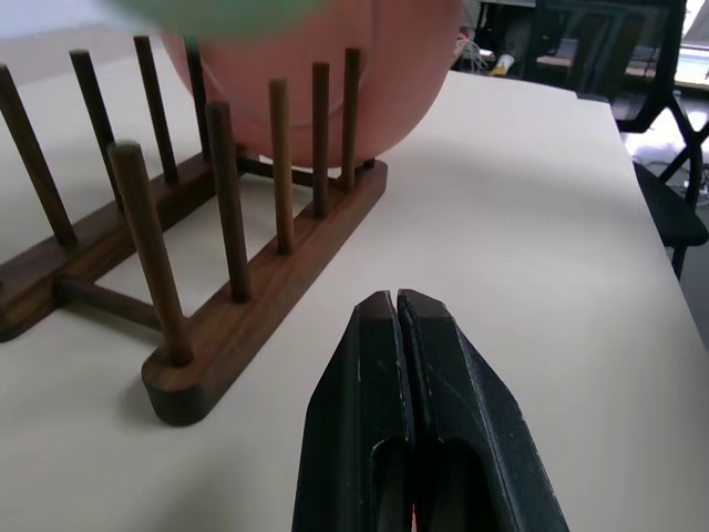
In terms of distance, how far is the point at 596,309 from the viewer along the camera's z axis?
0.220 m

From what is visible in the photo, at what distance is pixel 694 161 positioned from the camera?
1096 mm

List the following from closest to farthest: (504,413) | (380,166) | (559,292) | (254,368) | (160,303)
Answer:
(504,413), (160,303), (254,368), (559,292), (380,166)

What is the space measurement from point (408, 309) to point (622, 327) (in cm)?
17.6

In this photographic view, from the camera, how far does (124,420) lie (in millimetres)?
157

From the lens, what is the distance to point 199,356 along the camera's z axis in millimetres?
160

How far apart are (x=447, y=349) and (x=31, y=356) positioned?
18.3cm

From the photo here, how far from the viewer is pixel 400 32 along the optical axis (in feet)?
0.715

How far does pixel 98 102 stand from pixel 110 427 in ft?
0.495

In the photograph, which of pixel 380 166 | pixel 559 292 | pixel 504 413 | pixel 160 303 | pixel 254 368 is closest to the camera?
pixel 504 413

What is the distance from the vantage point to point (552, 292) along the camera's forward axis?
9.01 inches

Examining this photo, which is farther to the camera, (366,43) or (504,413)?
(366,43)

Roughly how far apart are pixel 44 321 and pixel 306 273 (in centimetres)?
11.8

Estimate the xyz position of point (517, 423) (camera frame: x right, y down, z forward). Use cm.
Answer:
(2.4, 2.3, 6.3)

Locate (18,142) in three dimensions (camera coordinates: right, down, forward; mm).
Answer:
(-142, -53, 182)

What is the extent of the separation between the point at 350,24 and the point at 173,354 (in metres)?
0.180

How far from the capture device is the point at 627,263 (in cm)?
25.5

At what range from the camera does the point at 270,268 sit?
0.673 ft

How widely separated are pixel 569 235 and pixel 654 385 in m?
0.116

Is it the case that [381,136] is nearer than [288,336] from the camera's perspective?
No

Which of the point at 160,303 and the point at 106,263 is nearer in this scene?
the point at 160,303

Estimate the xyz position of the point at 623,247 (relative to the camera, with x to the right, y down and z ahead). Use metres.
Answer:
(0.166, -0.012, 0.268)

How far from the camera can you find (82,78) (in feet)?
0.656
